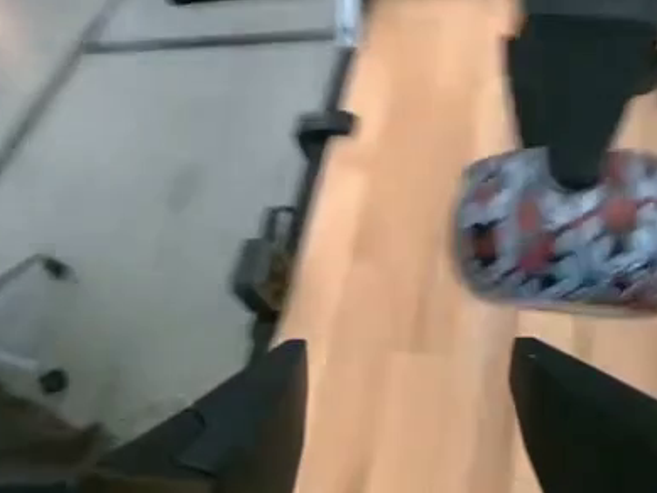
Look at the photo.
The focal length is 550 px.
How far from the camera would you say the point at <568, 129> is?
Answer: 0.12 meters
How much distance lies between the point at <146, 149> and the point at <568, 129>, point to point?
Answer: 2.11 meters
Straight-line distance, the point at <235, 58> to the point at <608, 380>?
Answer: 2.37 meters
